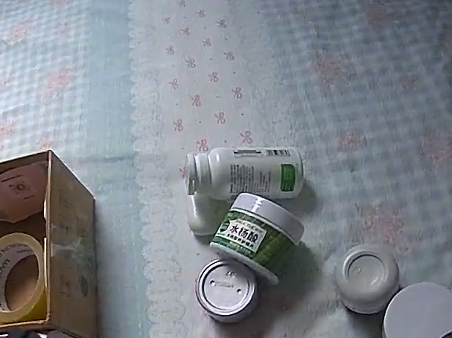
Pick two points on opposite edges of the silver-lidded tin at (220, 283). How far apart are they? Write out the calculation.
Actual size ≈ 5.7 cm
Endpoints: (204, 267), (250, 313)
Size in pixels = √((250 - 204)² + (313 - 267)²) = 65 px
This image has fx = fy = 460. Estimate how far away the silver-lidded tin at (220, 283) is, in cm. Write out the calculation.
Depth = focal length × actual size / size in pixels = 460 × 5.7 / 65 = 40.3 cm
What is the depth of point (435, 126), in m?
0.449
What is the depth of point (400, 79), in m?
0.482
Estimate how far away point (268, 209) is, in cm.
38.3
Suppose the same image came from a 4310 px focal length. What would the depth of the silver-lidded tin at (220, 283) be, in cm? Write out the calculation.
Depth = focal length × actual size / size in pixels = 4310 × 5.7 / 65 = 378.0 cm
